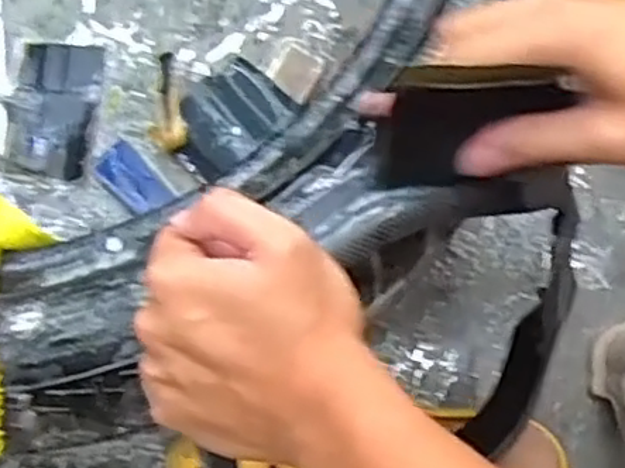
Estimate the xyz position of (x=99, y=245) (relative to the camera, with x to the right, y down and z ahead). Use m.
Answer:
(-0.103, 0.006, 0.402)

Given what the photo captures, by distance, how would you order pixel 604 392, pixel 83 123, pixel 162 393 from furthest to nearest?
pixel 83 123, pixel 604 392, pixel 162 393

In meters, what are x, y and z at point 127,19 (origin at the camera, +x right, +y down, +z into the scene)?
(-0.156, -0.181, 0.699)

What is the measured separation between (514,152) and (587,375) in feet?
1.070

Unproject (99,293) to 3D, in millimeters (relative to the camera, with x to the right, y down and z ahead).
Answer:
(-98, 28, 382)

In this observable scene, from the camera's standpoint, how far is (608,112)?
0.305m

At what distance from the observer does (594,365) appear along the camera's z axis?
1.977 ft

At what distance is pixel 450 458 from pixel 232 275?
0.338 feet

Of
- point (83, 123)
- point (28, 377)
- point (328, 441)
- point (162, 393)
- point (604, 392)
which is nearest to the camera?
point (328, 441)

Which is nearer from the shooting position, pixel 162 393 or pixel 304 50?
pixel 162 393

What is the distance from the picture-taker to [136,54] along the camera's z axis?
68.8 centimetres

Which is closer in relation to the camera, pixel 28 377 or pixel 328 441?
pixel 328 441

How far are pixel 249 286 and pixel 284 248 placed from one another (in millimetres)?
20

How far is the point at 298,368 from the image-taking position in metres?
0.310

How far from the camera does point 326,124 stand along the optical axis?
41.4cm

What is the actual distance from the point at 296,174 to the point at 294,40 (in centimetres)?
31.4

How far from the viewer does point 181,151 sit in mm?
652

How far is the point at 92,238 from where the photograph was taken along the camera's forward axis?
404mm

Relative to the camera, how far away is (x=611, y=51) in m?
0.299

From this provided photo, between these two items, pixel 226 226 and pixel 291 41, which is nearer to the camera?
pixel 226 226

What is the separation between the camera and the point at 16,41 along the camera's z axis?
2.258 feet

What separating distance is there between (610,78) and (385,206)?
3.95 inches

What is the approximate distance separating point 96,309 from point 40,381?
41mm
